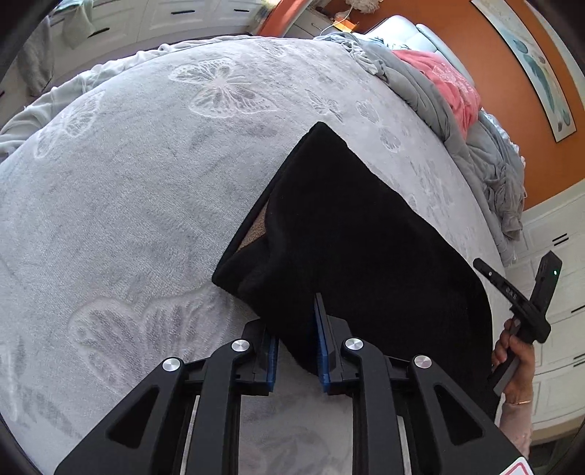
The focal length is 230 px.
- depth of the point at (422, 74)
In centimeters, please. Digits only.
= 60.2
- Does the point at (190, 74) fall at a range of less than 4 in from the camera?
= No
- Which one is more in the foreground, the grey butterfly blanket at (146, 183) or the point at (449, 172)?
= grey butterfly blanket at (146, 183)
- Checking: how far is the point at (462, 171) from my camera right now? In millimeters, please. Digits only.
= 800
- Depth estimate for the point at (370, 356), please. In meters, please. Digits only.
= 0.070
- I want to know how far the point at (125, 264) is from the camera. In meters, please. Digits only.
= 0.094
